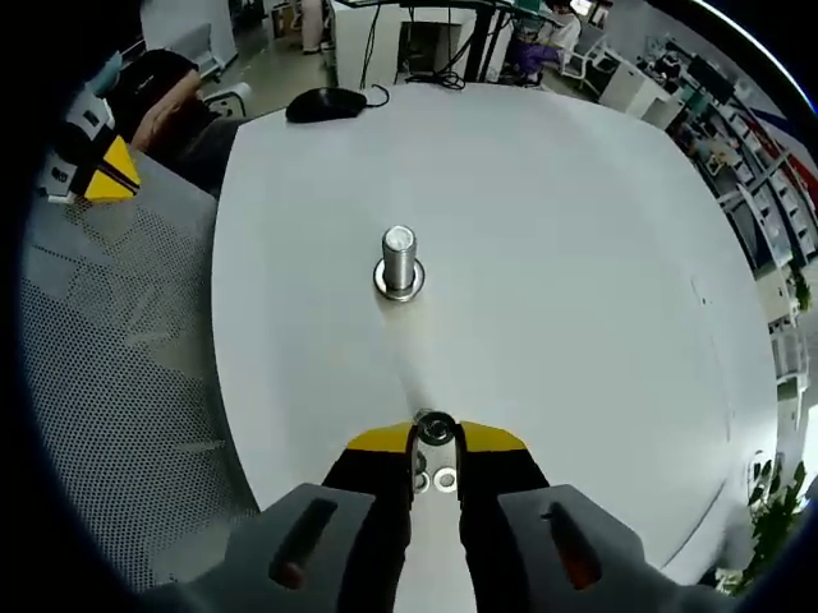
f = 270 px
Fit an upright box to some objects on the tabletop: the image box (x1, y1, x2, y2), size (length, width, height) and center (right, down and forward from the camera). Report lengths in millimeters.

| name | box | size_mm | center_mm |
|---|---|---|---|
| silver metal bolt | [374, 225, 424, 301] | [34, 26, 66] | [-6, -24, 172] |

